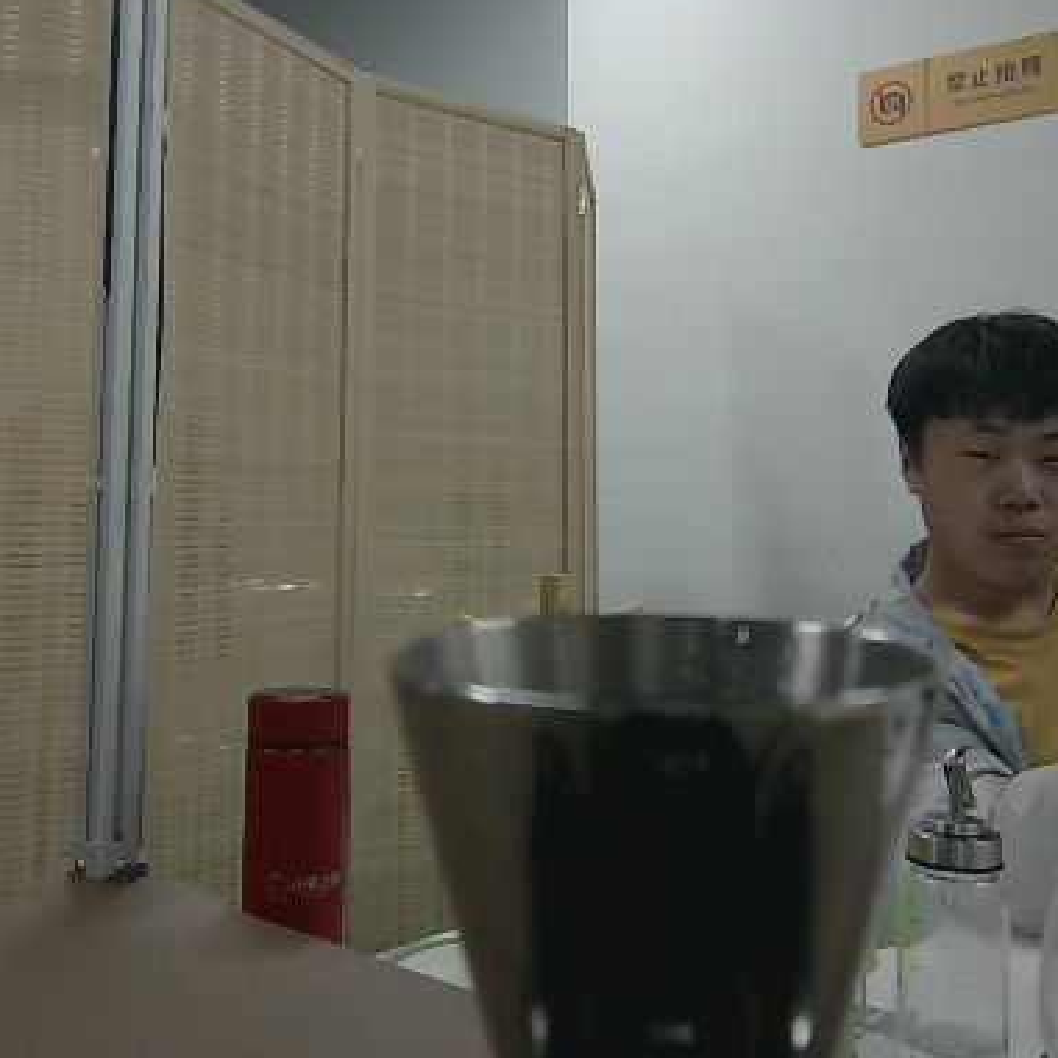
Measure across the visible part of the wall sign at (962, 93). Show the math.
Real size: about 14.8 cm
Edge pixels: (955, 53), (969, 127)
Apparent size = sqrt((969 - 955)^2 + (127 - 53)^2) = 75 px
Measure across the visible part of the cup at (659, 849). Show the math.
Real size: about 8.6 cm
Edge pixels: (438, 849), (895, 849)
Apparent size = 895 - 438 = 457 px
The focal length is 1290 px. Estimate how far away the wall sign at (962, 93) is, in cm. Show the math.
Distance from the camera = focal length * real size / apparent size = 1290 * 14.8 / 75 = 254.6 cm
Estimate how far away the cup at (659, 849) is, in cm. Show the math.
Distance from the camera = focal length * real size / apparent size = 1290 * 8.6 / 457 = 24.3 cm
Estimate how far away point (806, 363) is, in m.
2.61
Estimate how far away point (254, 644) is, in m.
1.55
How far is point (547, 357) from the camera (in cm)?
196.2
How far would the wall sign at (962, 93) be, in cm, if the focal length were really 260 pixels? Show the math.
Distance from the camera = focal length * real size / apparent size = 260 * 14.8 / 75 = 51.3 cm
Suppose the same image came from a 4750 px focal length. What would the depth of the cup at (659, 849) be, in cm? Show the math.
Distance from the camera = focal length * real size / apparent size = 4750 * 8.6 / 457 = 89.4 cm
